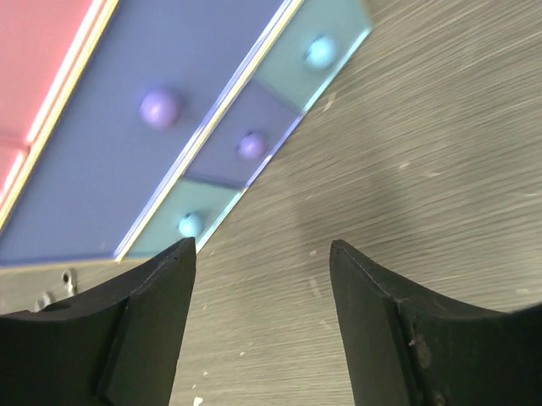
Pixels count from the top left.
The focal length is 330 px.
Q: Hey, is the blue knob seen at (x=320, y=55) within 0.071 m of your fingertips right now? Write 1 for yes and 0 for no.
A: 0
Q: Is the gripper lined up with the drawer seen at (x=258, y=122) to within 0.03 m? Write 1 for yes and 0 for no.
A: 1
Q: How far should the end effector advance along its axis to be level with the drawer seen at (x=258, y=122)?
A: Roughly 0.111 m.
